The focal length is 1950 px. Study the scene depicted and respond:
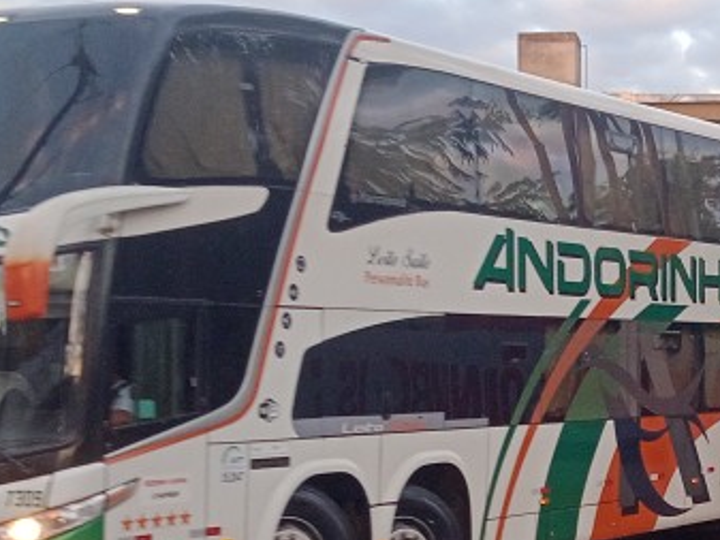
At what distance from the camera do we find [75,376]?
11313 millimetres

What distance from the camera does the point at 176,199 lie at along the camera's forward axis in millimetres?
11866

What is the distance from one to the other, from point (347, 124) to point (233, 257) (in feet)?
5.06

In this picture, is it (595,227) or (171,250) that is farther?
(595,227)

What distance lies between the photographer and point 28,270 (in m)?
10.4

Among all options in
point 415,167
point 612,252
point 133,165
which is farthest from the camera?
point 612,252

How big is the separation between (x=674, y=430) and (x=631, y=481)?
1020 mm

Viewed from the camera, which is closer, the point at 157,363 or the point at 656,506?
the point at 157,363

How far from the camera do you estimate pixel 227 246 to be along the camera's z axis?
12325mm

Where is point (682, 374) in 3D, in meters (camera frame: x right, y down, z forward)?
(2.94, 0.96, 17.90)

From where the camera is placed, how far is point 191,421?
12042 mm

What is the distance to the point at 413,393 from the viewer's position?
14.1m

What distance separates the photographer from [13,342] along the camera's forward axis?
37.2ft

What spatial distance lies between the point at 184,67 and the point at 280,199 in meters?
1.16

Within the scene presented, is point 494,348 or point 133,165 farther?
point 494,348

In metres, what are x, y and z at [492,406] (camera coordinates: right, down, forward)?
(1.02, 1.05, 15.00)

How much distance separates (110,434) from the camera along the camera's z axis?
11455 mm

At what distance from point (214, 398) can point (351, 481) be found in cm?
168

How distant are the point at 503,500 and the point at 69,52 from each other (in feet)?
17.2

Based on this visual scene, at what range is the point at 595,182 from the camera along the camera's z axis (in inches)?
650

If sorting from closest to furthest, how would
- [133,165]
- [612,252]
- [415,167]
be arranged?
[133,165]
[415,167]
[612,252]

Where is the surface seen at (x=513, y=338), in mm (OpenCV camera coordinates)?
(1200, 534, 15266)

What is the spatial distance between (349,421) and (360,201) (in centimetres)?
152
